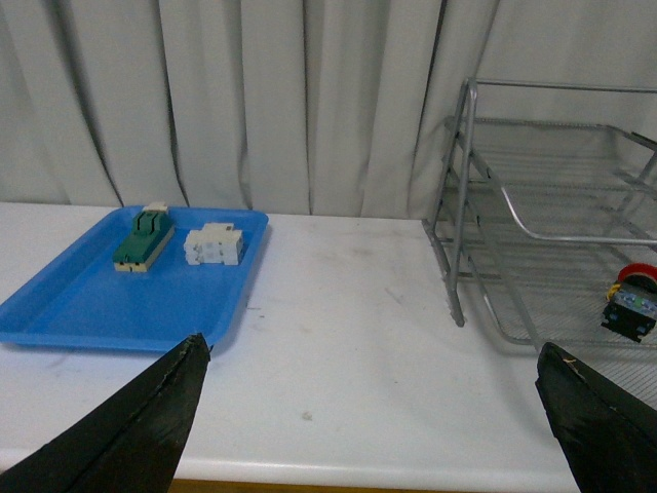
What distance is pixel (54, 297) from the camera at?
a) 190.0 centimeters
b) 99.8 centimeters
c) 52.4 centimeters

c)

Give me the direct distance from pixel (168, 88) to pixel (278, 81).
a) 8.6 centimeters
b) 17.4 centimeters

b)

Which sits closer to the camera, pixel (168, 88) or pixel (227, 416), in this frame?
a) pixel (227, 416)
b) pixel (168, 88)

a)

